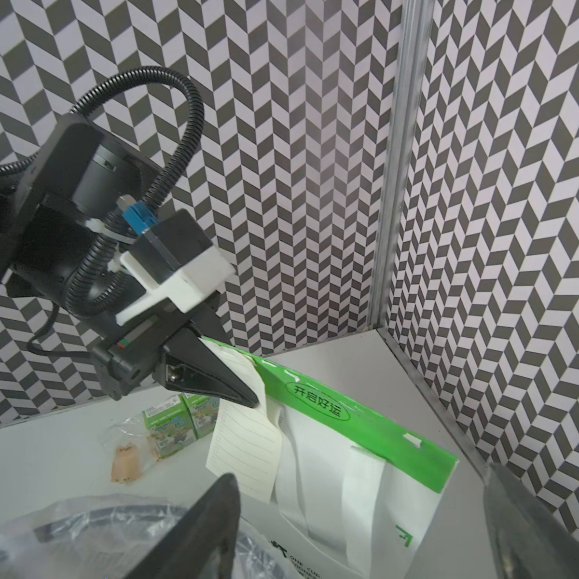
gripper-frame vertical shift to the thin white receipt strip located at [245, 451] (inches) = 5.3 down
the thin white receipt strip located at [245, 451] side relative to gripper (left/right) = left
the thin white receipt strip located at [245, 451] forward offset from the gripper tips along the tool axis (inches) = 4.9
